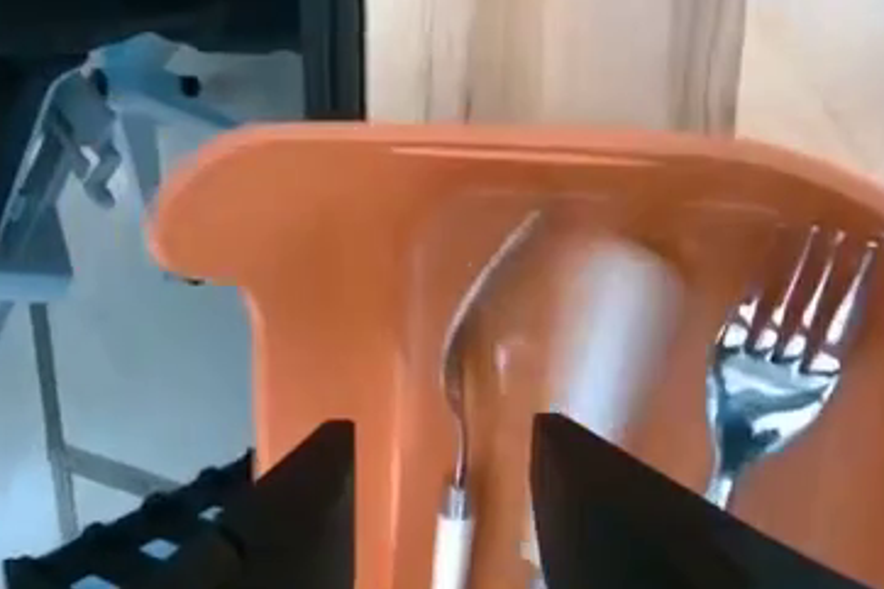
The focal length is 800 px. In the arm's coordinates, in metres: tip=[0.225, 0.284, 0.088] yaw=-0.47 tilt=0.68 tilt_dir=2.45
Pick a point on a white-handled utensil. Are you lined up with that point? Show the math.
White-handled utensil: pixel (450, 587)
Where the gripper would land, going straight down: (667, 332)
Gap right in the picture ≈ -0.049 m
Gap up in the picture ≈ -0.078 m
Picture right, in the arm's axes = (cos(yaw), sin(yaw)) = (cos(-0.47), sin(-0.47)) = (0.892, -0.453)
Picture up, in the arm's axes = (-sin(yaw), cos(yaw)) = (0.453, 0.892)
Move = gap right * picture right + gap up * picture up = -0.049 * (0.892, -0.453) + (-0.078) * (0.453, 0.892) = (-0.079, -0.047) m
Goal = tip + move = (0.225, 0.284) + (-0.079, -0.047) = (0.146, 0.237) m
Length of the move = sqrt((-0.079)^2 + (-0.047)^2) = 0.092 m
Lined up (within 0.02 m)? 0.092 >= 0.02, so no
